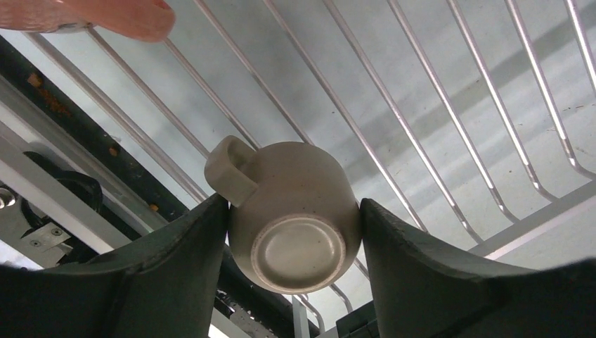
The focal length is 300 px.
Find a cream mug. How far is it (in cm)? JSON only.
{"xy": [294, 232], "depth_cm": 11.5}
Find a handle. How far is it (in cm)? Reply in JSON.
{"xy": [232, 184], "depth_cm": 11.8}
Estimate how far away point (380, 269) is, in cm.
11.1
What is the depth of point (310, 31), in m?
0.18
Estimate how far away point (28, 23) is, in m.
0.11
